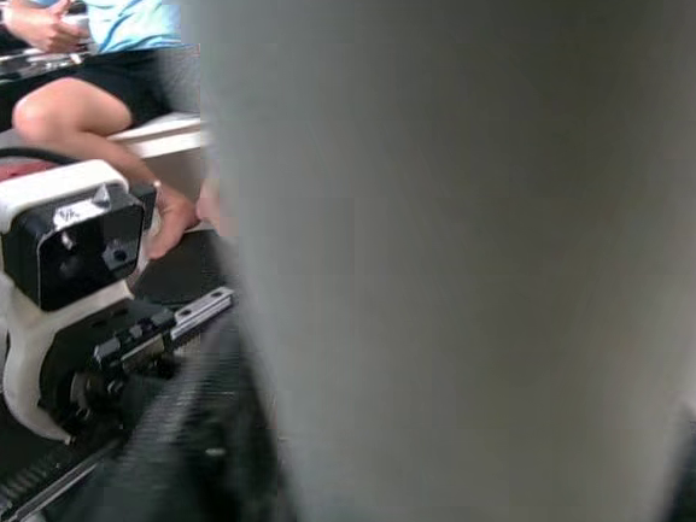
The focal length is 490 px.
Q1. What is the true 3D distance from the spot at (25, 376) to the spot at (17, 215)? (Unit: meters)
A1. Approximately 0.062 m.

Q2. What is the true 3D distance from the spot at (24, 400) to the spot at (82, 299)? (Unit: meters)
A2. Approximately 0.042 m.

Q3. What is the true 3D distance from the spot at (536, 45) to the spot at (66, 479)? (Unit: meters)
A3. Approximately 0.192 m.

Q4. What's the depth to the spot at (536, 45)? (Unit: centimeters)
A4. Approximately 3.9 cm.

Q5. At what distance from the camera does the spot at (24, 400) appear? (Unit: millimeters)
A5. Approximately 179 mm.

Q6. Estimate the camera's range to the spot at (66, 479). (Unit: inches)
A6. Approximately 6.6 in.

